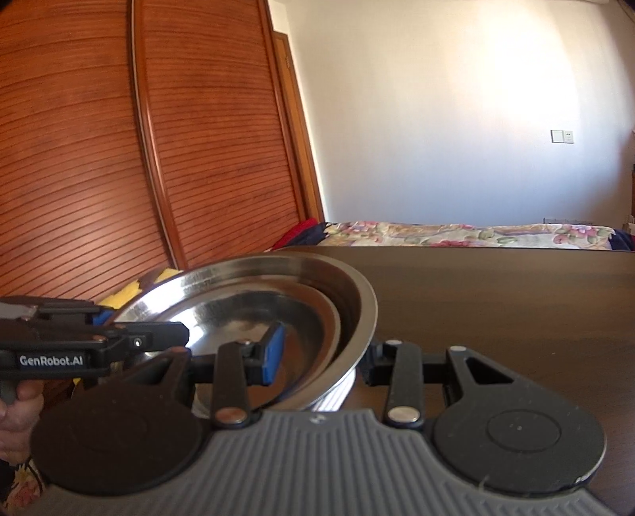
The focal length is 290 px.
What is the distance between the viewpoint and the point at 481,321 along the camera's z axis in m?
0.242

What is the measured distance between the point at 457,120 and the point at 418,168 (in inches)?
17.84

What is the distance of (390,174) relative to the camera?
204.3cm

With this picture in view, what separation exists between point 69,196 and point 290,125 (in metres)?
0.997

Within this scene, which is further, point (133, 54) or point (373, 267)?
point (133, 54)

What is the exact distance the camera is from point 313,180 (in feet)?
7.453

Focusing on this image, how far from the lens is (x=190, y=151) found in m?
0.900

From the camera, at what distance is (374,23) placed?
1602mm

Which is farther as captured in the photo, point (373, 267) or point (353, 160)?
point (353, 160)

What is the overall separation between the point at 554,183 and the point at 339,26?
1915 millimetres

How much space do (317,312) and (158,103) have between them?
97.7 centimetres

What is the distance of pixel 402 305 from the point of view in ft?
0.987

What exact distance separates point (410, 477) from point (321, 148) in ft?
7.934

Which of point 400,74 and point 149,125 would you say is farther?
point 400,74

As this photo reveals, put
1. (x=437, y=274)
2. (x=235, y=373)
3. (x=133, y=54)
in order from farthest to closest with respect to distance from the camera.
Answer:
1. (x=133, y=54)
2. (x=437, y=274)
3. (x=235, y=373)

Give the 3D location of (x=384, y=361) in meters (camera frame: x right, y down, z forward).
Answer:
(0.022, 0.033, 0.092)

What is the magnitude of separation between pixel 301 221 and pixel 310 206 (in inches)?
3.52

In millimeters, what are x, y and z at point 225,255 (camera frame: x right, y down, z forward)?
(-348, -23, 1060)

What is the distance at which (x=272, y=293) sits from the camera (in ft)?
0.575

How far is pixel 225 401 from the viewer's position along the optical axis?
0.198ft

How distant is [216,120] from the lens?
3.188 ft

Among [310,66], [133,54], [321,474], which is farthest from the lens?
[310,66]

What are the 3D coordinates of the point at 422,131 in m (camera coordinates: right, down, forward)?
(0.705, -0.886, 1.789)
